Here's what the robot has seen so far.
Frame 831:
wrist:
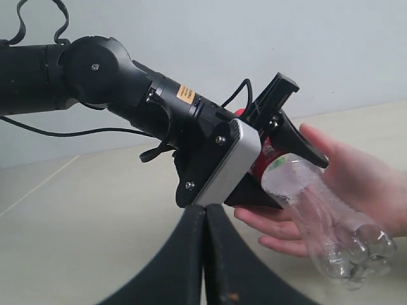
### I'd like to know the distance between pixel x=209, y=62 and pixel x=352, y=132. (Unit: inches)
13.4

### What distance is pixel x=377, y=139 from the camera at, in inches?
20.8

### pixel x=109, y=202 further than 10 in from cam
Yes

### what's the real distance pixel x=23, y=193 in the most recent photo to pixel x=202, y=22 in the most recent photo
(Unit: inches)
28.6

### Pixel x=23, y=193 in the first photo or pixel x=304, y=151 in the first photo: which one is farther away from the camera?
pixel x=23, y=193 in the first photo

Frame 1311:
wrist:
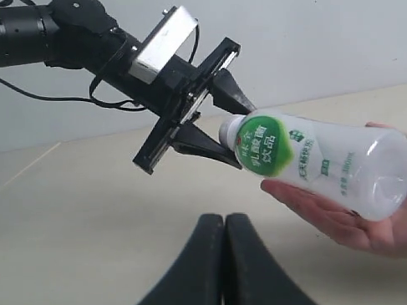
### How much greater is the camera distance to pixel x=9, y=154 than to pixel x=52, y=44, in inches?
30.8

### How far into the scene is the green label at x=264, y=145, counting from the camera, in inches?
11.6

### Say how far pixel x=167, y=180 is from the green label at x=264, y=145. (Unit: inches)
15.8

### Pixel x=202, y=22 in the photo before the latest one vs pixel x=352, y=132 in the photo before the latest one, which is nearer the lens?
pixel x=352, y=132 in the photo before the latest one

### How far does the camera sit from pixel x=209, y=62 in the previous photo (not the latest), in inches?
28.5

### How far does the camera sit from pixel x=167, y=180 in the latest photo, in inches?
26.7

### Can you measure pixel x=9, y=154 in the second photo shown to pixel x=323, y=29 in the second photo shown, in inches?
35.9

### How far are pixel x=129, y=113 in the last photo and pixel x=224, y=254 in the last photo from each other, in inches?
33.8

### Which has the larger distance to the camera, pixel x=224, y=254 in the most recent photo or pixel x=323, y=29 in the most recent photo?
pixel x=323, y=29 in the most recent photo

